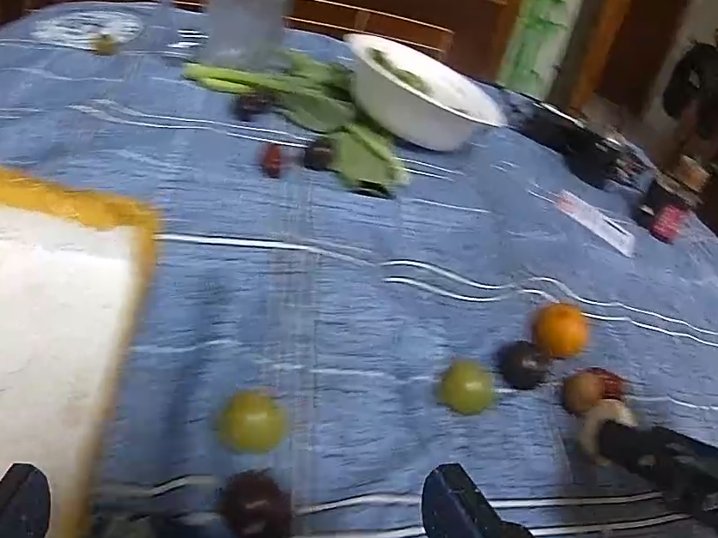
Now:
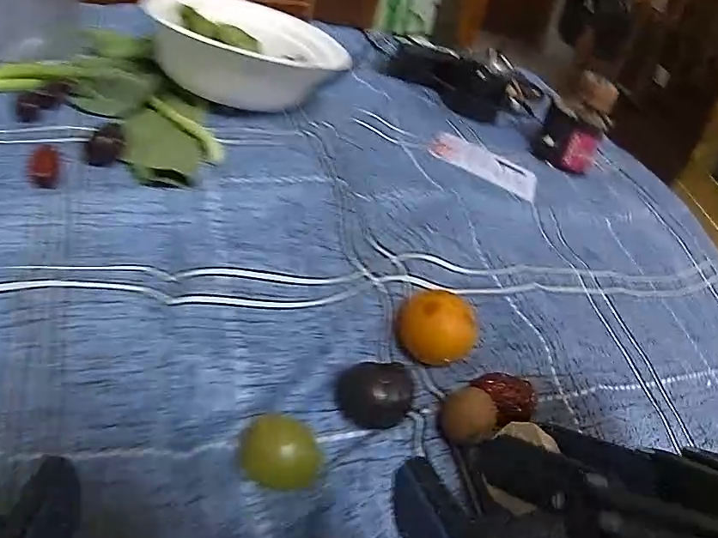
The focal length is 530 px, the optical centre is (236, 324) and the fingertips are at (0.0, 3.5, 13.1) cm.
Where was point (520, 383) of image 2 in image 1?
[617, 378]
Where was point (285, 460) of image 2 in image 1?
[470, 393]
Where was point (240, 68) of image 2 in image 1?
[422, 111]
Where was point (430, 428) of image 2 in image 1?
[557, 396]
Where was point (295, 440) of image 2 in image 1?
[477, 380]
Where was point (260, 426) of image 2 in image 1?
[455, 368]
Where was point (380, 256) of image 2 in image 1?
[522, 275]
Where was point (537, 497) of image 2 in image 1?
[625, 460]
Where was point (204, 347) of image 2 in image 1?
[413, 313]
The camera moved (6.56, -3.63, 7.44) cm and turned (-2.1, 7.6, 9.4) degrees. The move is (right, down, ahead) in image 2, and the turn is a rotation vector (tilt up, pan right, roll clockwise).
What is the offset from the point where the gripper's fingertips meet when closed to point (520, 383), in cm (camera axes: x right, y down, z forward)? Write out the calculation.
Same point in image 1: (617, 378)
Lens distortion: too large to triangulate
Depth ≈ 19.5 cm
Right of the camera ≈ 11.7 cm
Down from the camera ≈ 2.4 cm
Offset = (right, down, depth) - fingertips = (11.7, 2.4, 19.5) - (0.0, 3.5, 13.1) = (11.7, -1.1, 6.4) cm
Between the fingers? no
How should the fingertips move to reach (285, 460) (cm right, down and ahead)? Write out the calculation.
Same point in image 1: (470, 393)
Lens distortion: large, but it mostly cancels out here
Without the rotation = (470, 393) rotated by (2.1, -7.6, -9.4) degrees = (396, 339)
Disparity in y = 339 - 460 = -121 px
Pixels from centre = 339 - 324 = 15 px
Depth = (focal length · move down - pixels from centre · move ahead) / disparity = (530 · (-3.63) - 15 · 7.44) / (-121) = (-1923.9 - 111.6) / (-121) = -2035.5 / (-121) = 16.8 cm
Right of the camera = (x - centre x) · depth / focal length = (285 - 236) · 16.8 / 530 = 1.6 cm
Down from the camera = (y - centre y) · depth / focal length = (460 - 324) · 16.8 / 530 = 4.3 cm
Offset = (right, down, depth) - fingertips = (1.6, 4.3, 16.8) - (0.0, 3.5, 13.1) = (1.6, 0.8, 3.7) cm
Between the fingers? no
